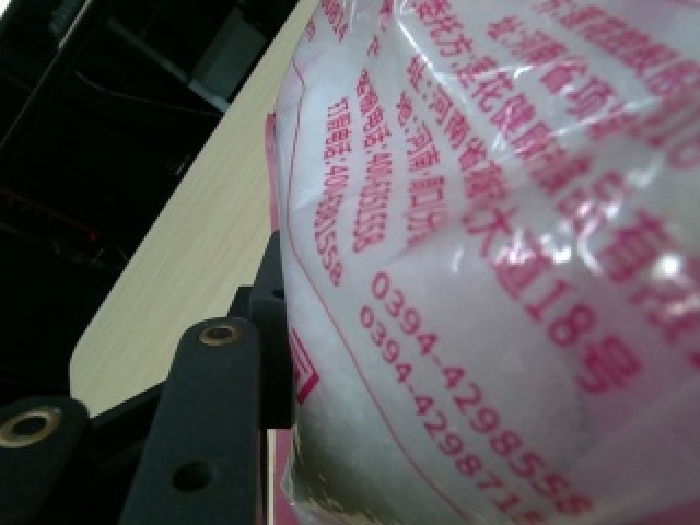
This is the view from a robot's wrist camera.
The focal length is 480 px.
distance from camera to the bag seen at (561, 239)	5.3 centimeters
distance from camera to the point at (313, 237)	8.0 centimeters
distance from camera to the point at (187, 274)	39.4 centimeters
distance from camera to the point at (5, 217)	149.7 centimeters
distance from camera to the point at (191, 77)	156.2 centimeters
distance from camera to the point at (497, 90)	6.7 centimeters
